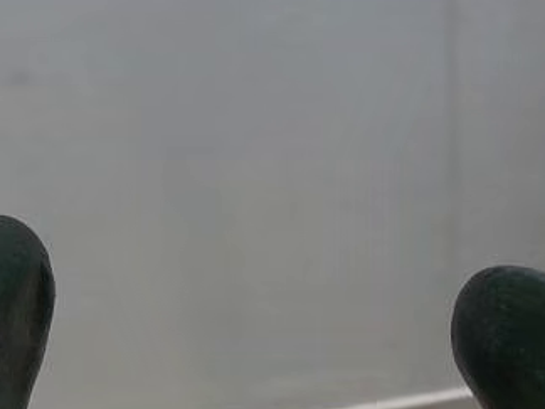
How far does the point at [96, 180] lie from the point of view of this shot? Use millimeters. 801
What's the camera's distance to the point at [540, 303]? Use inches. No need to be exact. 4
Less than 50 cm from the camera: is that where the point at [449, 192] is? no
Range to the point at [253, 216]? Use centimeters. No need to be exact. 84
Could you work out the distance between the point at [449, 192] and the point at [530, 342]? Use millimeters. 802
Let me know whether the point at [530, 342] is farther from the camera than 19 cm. no
